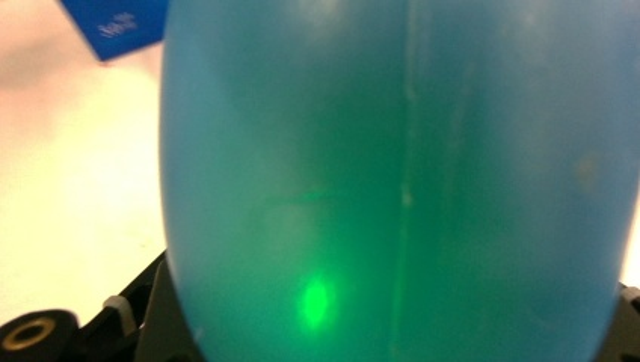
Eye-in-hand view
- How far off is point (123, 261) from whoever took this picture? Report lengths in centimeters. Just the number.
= 24
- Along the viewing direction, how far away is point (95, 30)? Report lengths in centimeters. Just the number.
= 33
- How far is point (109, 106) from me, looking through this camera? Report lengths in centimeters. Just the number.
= 33
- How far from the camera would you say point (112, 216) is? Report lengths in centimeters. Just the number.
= 26
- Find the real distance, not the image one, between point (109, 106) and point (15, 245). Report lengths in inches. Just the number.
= 6
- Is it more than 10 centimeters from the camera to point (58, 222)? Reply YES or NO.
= YES
